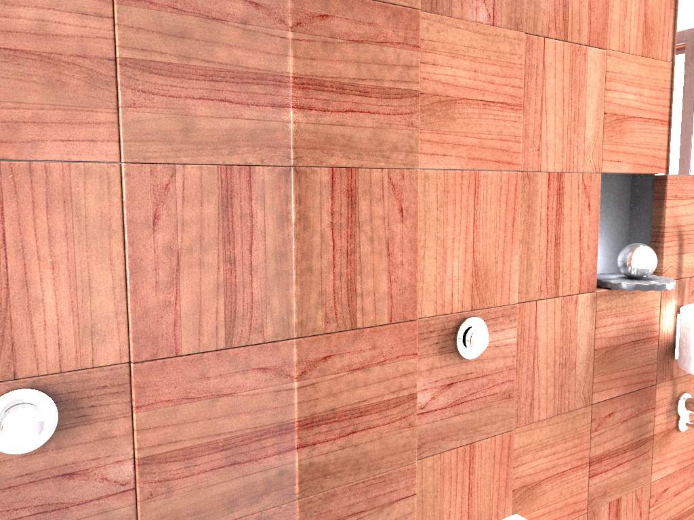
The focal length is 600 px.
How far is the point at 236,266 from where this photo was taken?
1.04 meters

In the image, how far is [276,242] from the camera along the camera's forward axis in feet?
3.54

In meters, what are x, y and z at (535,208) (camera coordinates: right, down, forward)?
(0.20, -0.05, 0.64)

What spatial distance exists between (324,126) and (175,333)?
42 cm

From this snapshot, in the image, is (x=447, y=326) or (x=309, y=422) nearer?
(x=447, y=326)

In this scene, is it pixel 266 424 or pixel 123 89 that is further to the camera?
pixel 266 424

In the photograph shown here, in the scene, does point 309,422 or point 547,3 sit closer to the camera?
point 547,3

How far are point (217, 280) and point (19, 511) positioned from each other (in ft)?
1.48

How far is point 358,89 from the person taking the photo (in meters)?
0.89

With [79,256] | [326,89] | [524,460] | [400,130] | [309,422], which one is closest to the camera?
[524,460]

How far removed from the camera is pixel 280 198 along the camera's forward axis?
108 centimetres

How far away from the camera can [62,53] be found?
0.87 metres

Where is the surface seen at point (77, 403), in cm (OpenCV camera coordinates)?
(-42, 22, 93)

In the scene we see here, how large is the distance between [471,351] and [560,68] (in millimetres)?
335

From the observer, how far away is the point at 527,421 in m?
0.66

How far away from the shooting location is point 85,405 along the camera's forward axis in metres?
0.94

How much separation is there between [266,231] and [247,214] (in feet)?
0.15

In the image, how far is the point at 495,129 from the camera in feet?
2.22

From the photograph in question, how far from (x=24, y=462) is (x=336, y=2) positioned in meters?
0.84

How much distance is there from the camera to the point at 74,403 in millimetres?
927

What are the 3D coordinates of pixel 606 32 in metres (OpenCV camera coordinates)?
(0.24, -0.21, 0.55)

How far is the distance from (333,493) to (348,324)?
1.02 feet

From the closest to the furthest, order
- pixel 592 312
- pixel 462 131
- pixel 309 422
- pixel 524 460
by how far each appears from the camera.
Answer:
1. pixel 592 312
2. pixel 524 460
3. pixel 462 131
4. pixel 309 422
